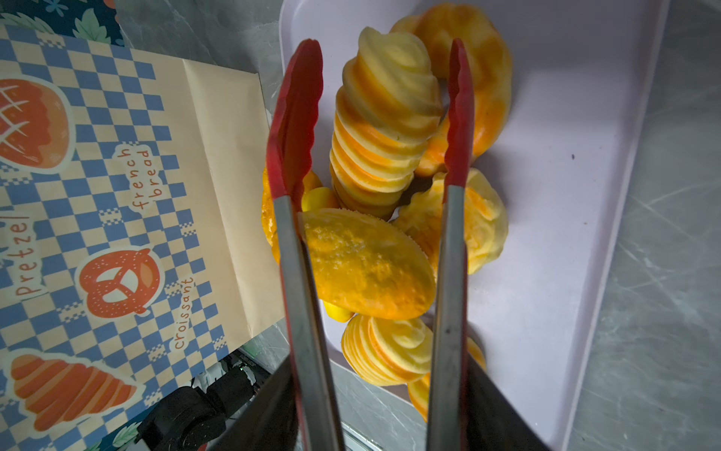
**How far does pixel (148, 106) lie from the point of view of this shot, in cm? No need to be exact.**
22

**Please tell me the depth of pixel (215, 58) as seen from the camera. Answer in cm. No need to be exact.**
32

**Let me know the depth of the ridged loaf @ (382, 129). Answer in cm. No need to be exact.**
14

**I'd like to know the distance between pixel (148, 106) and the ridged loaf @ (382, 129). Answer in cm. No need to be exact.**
22

